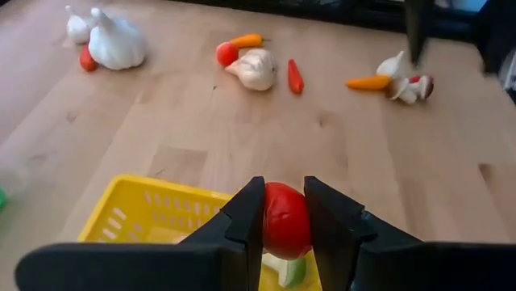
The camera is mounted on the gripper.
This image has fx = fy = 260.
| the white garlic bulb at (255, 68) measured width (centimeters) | 4.5 |
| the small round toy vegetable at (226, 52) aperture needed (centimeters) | 2.7 |
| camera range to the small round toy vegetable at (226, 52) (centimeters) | 32.4 |
